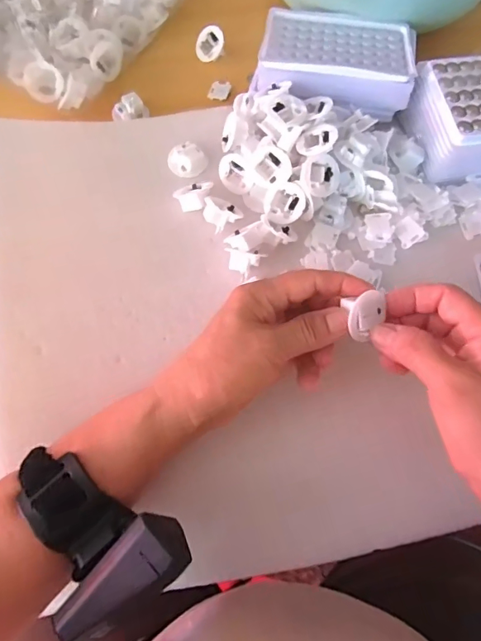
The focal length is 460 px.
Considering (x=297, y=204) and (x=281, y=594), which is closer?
(x=297, y=204)

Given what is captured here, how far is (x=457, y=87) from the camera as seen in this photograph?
354 millimetres

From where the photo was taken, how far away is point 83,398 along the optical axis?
31.7cm

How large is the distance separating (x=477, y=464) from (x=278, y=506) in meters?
0.133

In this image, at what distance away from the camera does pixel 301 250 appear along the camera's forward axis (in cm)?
36.4

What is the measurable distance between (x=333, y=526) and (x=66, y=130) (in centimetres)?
36.8

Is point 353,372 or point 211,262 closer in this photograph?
point 353,372

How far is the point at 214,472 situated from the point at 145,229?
0.192 m

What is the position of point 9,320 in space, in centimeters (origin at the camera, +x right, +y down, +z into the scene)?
(-15.9, -0.1, 32.3)

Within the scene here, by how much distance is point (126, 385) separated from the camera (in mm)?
324

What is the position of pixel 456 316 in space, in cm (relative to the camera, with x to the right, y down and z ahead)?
(12.8, -0.3, 27.2)

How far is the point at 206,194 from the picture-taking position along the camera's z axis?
1.171ft

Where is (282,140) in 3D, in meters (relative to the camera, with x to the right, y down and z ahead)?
(0.034, -0.147, 0.362)

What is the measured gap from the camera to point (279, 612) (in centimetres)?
34.3

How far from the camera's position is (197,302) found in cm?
35.0

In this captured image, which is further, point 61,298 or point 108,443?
point 61,298

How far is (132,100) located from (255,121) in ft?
0.385

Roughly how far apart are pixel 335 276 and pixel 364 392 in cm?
9.1

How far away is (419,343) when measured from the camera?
25.9 centimetres

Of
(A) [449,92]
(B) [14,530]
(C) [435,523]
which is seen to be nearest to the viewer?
(B) [14,530]

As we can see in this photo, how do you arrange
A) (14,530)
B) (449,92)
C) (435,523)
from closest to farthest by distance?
(14,530), (435,523), (449,92)

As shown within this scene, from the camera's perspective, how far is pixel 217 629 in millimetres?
299

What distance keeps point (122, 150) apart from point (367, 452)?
30.8 centimetres
